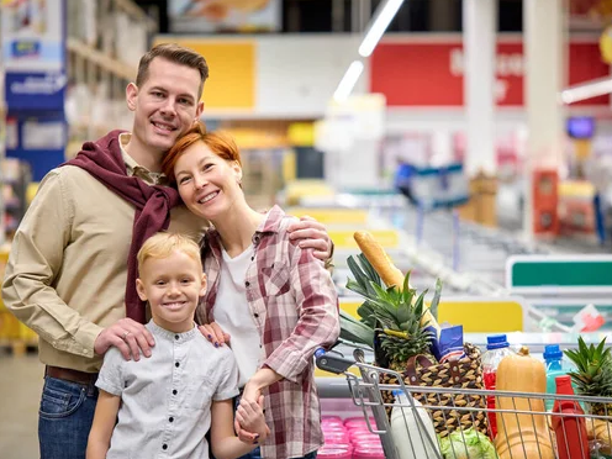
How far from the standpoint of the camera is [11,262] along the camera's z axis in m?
2.34

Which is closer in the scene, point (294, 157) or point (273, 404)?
point (273, 404)

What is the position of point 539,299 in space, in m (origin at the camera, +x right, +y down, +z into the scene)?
(1.20, 0.36, 5.37)

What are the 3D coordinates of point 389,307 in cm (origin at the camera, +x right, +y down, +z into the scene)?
(17, 16, 213)

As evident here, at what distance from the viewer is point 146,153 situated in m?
2.42

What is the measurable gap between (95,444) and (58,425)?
0.17 meters

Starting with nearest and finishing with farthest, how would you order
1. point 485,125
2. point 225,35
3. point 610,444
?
point 610,444 < point 485,125 < point 225,35

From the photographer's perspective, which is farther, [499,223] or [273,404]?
[499,223]

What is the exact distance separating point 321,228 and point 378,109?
14.9 metres

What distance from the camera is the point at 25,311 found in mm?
2294

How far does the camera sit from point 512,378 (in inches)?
84.0

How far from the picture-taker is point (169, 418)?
2.19 metres

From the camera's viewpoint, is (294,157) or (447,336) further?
(294,157)

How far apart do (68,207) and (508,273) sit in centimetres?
349

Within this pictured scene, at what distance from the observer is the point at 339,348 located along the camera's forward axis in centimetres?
324

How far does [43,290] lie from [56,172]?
0.89ft

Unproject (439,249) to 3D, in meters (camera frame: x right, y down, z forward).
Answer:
(1.31, 0.20, 10.21)

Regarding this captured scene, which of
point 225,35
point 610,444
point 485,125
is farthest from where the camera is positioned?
point 225,35

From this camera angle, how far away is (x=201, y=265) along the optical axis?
221 cm

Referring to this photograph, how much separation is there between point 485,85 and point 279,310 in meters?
19.4

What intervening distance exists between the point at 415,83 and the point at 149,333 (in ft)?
79.3

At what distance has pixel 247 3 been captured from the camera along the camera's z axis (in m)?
19.6

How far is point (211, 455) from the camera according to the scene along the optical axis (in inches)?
90.9
